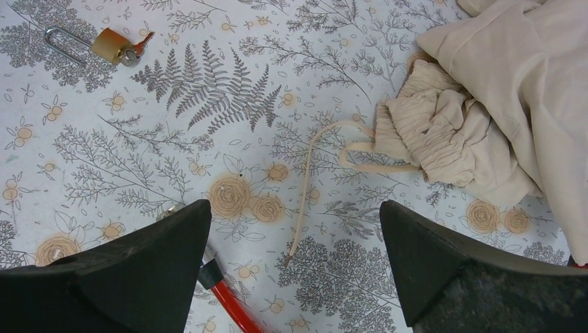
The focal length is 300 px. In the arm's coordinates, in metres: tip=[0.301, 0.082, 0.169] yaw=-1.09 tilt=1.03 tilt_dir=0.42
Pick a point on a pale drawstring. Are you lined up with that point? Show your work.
Pale drawstring: pixel (305, 187)
Going straight down, the gripper lands at: (282, 211)
Offset right in the picture ≈ 0.023 m
Offset up in the picture ≈ 0.024 m
Picture right, in the arm's axes = (cos(yaw), sin(yaw)) = (cos(-1.09), sin(-1.09)) = (0.462, -0.887)
Picture up, in the arm's axes = (-sin(yaw), cos(yaw)) = (0.887, 0.462)
Move = offset right × picture right + offset up × picture up = 0.023 × (0.462, -0.887) + 0.024 × (0.887, 0.462) = (0.032, -0.009) m
New position = tip + move = (0.301, 0.082) + (0.032, -0.009) = (0.333, 0.073) m
Length of the move = √(0.032² + (-0.009)²) = 0.033 m
Lined up (within 0.02 m)? 0.033 ≥ 0.02, so no
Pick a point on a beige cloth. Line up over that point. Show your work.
Beige cloth: pixel (485, 104)
Going straight down, the gripper lands at: (282, 211)
Offset right in the picture ≈ 0.182 m
Offset up in the picture ≈ 0.093 m
Picture right, in the arm's axes = (cos(yaw), sin(yaw)) = (cos(-1.09), sin(-1.09)) = (0.462, -0.887)
Picture up, in the arm's axes = (-sin(yaw), cos(yaw)) = (0.887, 0.462)
Move = offset right × picture right + offset up × picture up = 0.182 × (0.462, -0.887) + 0.093 × (0.887, 0.462) = (0.167, -0.118) m
New position = tip + move = (0.301, 0.082) + (0.167, -0.118) = (0.468, -0.036) m
Length of the move = √(0.167² + (-0.118)²) = 0.204 m
Lined up already (within 0.02 m)? 0.204 ≥ 0.02, so no
